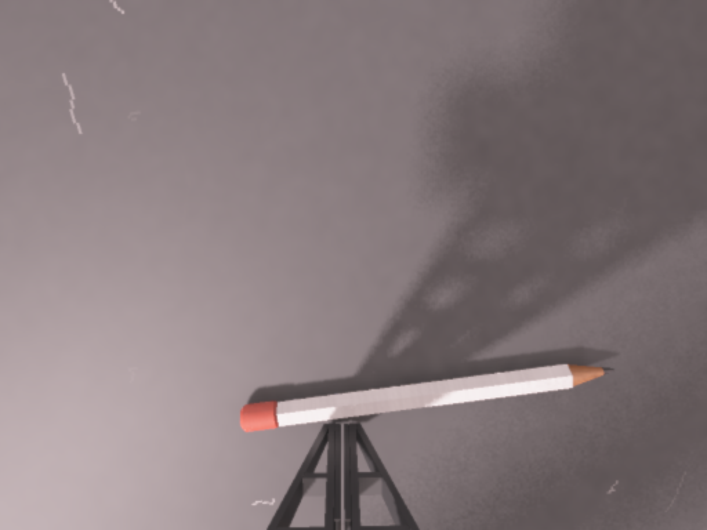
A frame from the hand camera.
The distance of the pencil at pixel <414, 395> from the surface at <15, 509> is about 13.3 centimetres.
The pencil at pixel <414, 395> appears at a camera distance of 13.9 centimetres.
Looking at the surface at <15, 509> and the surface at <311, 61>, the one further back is the surface at <15, 509>.
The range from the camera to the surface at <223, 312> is 13.7 centimetres.
